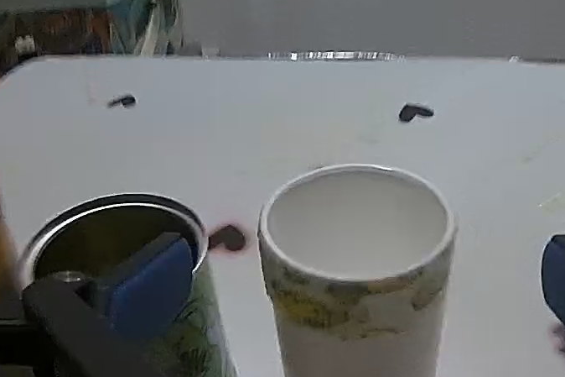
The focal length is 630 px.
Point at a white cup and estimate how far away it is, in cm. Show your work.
Position in the image: (360, 358)
Endpoints: (266, 290), (444, 290)
Size in pixels = 444 - 266 = 178 px
Actual size ≈ 5.6 cm
Distance = focal length · actual size / size in pixels = 630 · 5.6 / 178 = 19.8 cm
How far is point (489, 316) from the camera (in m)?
0.291
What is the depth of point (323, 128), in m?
0.470
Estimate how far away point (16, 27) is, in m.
0.922
